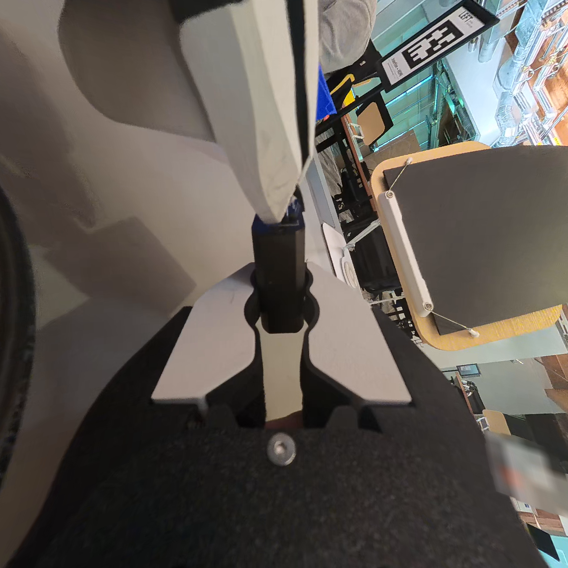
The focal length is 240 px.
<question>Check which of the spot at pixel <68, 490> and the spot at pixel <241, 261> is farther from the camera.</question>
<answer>the spot at pixel <241, 261></answer>
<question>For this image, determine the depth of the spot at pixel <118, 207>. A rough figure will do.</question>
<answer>around 5 in</answer>
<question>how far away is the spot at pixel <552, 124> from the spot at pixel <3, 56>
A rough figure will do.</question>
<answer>around 218 in</answer>
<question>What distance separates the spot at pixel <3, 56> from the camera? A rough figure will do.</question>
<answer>around 4 in</answer>
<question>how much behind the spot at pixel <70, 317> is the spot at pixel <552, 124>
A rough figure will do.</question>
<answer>around 129 in</answer>
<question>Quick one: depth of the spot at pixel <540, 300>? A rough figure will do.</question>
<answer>around 15 in</answer>
